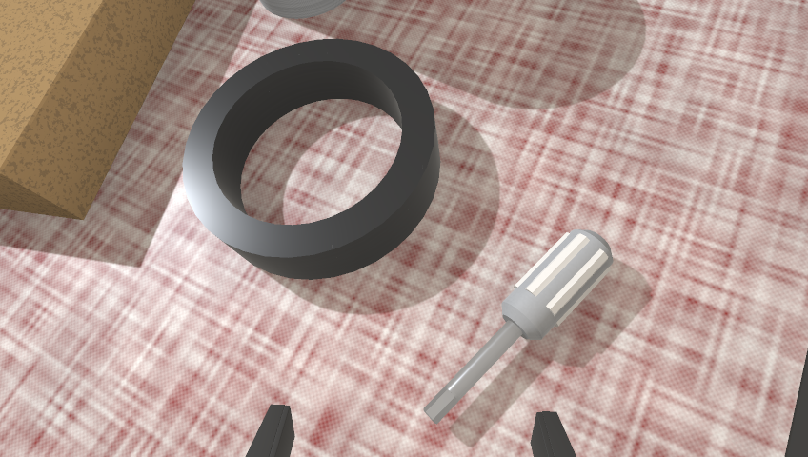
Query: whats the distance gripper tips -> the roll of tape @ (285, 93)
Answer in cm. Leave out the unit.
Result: 14.9
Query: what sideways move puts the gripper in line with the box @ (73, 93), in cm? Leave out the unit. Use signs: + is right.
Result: -14.5
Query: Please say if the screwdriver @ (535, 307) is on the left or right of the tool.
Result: right
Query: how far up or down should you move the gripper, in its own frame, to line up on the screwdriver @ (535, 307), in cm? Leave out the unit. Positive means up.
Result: 2.3
